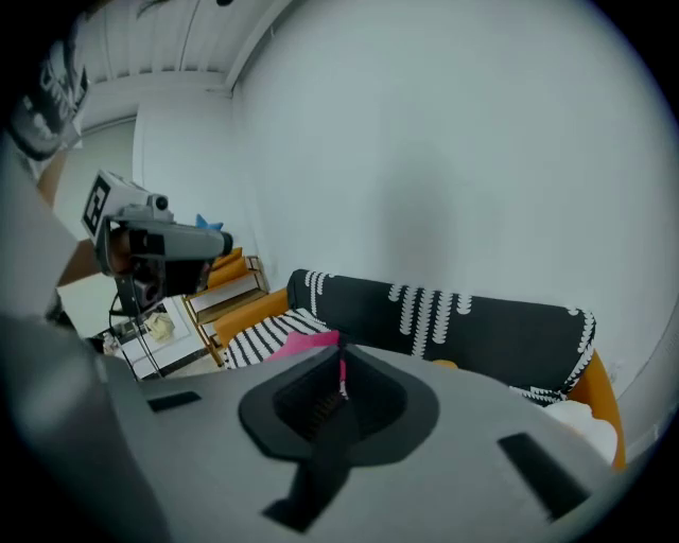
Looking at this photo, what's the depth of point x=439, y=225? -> 48.8 centimeters.
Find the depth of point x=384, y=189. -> It's roughly 57.6 centimeters from the lens.
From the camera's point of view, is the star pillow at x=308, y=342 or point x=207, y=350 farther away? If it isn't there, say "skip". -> Point x=207, y=350.
